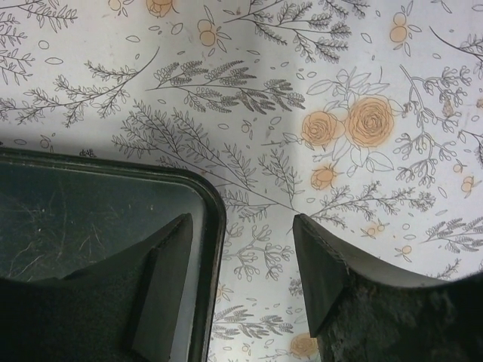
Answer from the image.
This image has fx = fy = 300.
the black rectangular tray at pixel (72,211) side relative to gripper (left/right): left
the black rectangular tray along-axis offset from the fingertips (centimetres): 5
